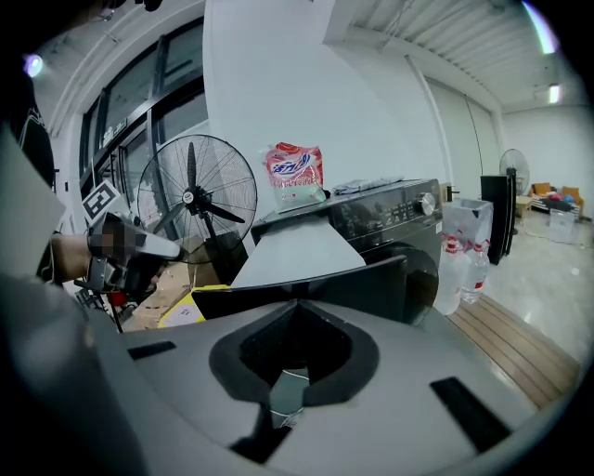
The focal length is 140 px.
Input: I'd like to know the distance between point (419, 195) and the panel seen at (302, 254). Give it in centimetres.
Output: 38.8 cm
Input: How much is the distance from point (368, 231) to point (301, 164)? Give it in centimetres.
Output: 31.7 cm
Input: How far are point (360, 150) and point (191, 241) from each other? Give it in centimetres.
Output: 165.8 cm
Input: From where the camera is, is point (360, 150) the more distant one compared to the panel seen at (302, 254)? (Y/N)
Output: Y
